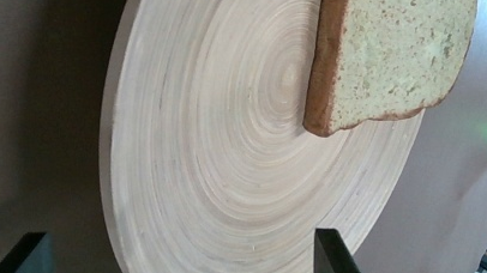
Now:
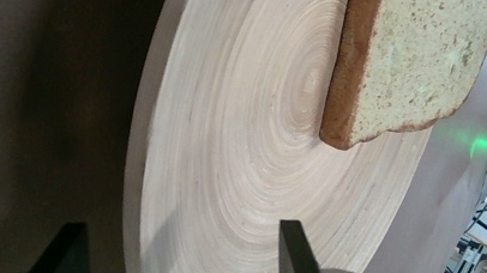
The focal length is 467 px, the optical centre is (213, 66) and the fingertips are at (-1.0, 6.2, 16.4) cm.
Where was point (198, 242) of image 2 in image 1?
[179, 212]
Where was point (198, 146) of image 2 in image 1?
[172, 131]
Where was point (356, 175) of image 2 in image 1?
[346, 162]
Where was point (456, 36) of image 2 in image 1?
[433, 30]
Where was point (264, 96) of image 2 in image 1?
[240, 88]
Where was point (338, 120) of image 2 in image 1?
[318, 110]
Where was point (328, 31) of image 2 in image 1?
[302, 30]
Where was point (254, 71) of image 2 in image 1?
[227, 66]
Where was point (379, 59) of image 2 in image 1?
[352, 53]
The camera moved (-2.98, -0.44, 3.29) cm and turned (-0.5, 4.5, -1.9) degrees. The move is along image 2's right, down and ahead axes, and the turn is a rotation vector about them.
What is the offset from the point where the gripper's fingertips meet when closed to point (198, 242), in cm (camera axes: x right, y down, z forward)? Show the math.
Match in image 1: (179, 212)
Lens distortion: small
With the camera's turn undone = (179, 212) rotated by (0.5, -4.5, 1.9) degrees = (137, 207)
Shift in x = 137 − 198 = -61 px
Pixels from centre = 137 − 213 = -76 px
Depth = (focal length × move right − pixels from centre × move ahead) ÷ shift = (467 × (-2.98) − (-76) × 3.29) ÷ (-61) = (-1391.66 − (-250.04)) ÷ (-61) = -1141.62 ÷ (-61) = 18.7 cm
Right of the camera = (x − centre x) × depth ÷ focal length = (198 − 213) × 18.7 ÷ 467 = -0.6 cm
Down from the camera = (y − centre y) × depth ÷ focal length = (242 − 66) × 18.7 ÷ 467 = 7.0 cm
Offset = (right, down, depth) − fingertips = (-0.6, 7.0, 18.7) − (-1.0, 6.2, 16.4) = (0.4, 0.8, 2.3) cm
Between the fingers? no
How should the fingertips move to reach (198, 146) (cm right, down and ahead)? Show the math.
Match in image 1: (172, 131)
Lens distortion: small
With the camera's turn undone = (172, 131) rotated by (0.5, -4.5, 1.9) degrees = (133, 125)
Shift in x = 133 − 198 = -65 px
Pixels from centre = 133 − 213 = -80 px
Depth = (focal length × move right − pixels from centre × move ahead) ÷ shift = (467 × (-2.98) − (-80) × 3.29) ÷ (-65) = (-1391.66 − (-263.2)) ÷ (-65) = -1128.46 ÷ (-65) = 17.4 cm
Right of the camera = (x − centre x) × depth ÷ focal length = (198 − 213) × 17.4 ÷ 467 = -0.6 cm
Down from the camera = (y − centre y) × depth ÷ focal length = (146 − 66) × 17.4 ÷ 467 = 3.0 cm
Offset = (right, down, depth) − fingertips = (-0.6, 3.0, 17.4) − (-1.0, 6.2, 16.4) = (0.4, -3.2, 1.0) cm
Between the fingers? no
